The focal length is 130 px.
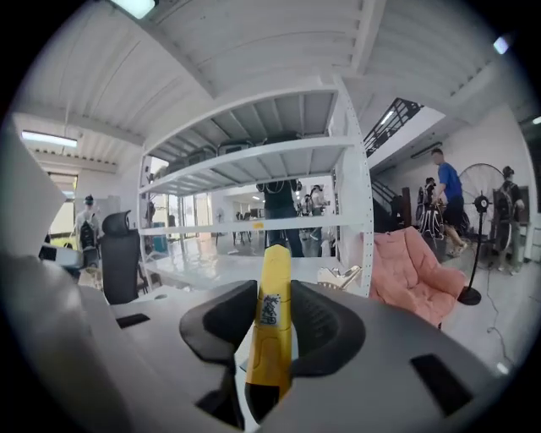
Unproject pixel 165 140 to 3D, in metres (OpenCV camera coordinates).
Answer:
(-1.080, -0.769, 0.939)

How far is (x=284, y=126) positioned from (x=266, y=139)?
374 millimetres

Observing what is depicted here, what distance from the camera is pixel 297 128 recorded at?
3.733 feet

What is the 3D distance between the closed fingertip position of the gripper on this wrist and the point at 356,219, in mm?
676

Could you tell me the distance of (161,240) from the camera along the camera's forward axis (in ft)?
10.285

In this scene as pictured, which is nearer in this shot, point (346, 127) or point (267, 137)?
point (346, 127)

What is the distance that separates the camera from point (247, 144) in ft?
2.920

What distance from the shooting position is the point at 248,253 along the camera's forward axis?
2963 mm

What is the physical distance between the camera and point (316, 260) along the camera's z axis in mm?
1272

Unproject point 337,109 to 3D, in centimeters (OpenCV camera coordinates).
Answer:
(50.2, -84.0, 75.6)

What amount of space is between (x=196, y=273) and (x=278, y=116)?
154.4cm

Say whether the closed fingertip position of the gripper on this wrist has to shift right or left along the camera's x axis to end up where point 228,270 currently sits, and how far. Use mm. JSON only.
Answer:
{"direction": "left", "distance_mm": 396}

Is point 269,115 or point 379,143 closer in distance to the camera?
point 269,115

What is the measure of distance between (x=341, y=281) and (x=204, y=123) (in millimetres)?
1393

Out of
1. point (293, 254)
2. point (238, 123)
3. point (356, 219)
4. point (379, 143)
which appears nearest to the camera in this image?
point (356, 219)

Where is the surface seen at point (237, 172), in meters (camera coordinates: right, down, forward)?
(-0.319, -0.396, 1.079)

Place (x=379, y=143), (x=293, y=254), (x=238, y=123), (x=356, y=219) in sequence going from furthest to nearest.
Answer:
1. (x=379, y=143)
2. (x=293, y=254)
3. (x=238, y=123)
4. (x=356, y=219)

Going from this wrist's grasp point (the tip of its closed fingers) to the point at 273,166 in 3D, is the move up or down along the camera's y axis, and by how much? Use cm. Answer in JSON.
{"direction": "up", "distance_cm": 47.3}

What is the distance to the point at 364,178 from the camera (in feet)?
1.923

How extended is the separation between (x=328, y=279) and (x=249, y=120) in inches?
50.16

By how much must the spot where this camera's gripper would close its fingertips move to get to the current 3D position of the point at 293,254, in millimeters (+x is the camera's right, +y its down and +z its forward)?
(272, 430, 1492)

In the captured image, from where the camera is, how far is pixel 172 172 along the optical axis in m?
1.068

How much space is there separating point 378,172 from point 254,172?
586.6cm

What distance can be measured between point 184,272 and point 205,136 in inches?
52.22

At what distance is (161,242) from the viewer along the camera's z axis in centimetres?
313.9

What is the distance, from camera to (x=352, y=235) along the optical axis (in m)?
1.038

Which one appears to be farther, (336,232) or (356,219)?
(336,232)
